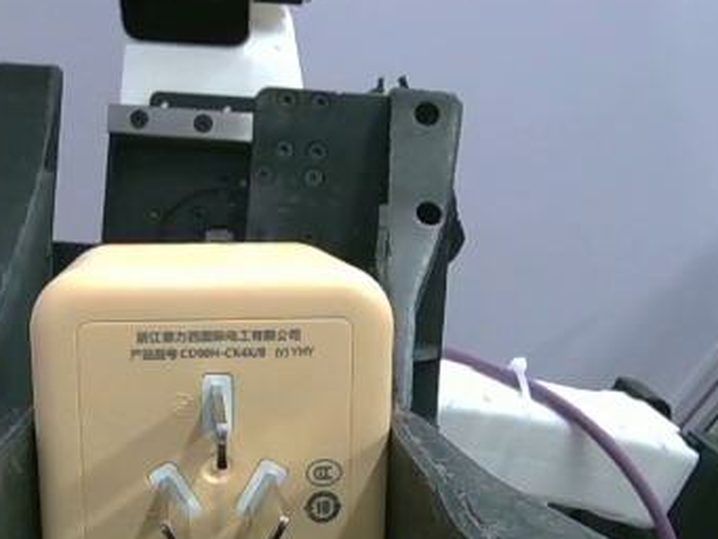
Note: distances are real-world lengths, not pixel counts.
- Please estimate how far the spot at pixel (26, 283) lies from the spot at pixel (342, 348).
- 11.2 cm
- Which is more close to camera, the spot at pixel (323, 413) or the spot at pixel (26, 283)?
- The spot at pixel (323, 413)
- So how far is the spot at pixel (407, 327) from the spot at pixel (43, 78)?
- 12.8 cm
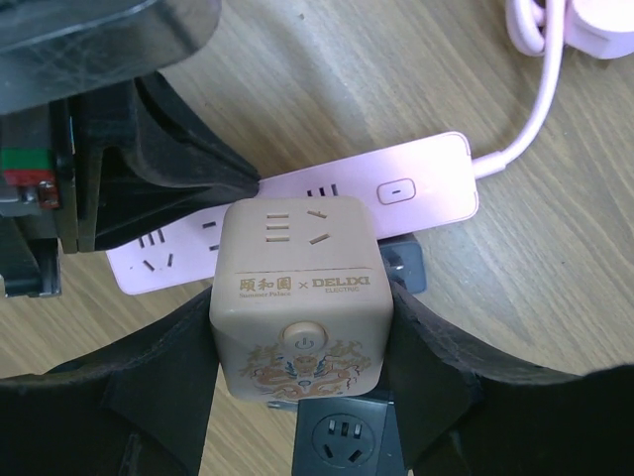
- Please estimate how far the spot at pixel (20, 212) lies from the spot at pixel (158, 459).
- 6.2 cm
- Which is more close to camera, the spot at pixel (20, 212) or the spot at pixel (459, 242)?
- The spot at pixel (20, 212)
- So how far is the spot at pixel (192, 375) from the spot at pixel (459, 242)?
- 16.5 cm
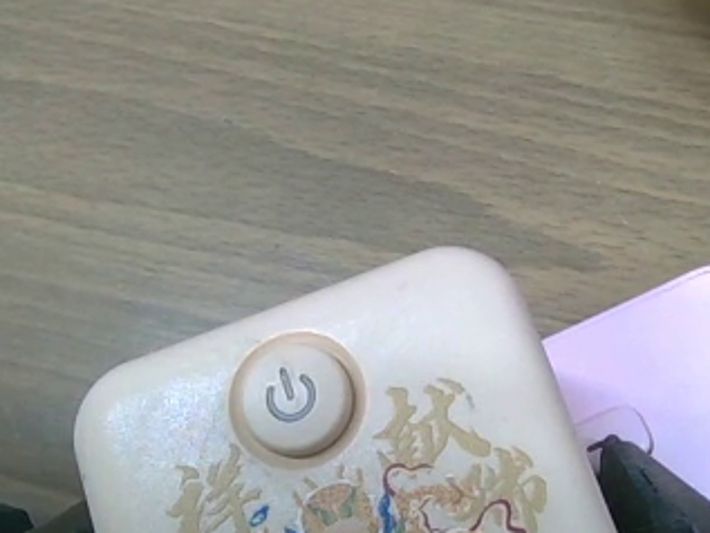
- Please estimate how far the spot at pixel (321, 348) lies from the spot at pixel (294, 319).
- 0.6 cm
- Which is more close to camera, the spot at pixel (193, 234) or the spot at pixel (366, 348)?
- The spot at pixel (366, 348)
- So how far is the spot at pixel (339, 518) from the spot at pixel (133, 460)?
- 2.6 cm
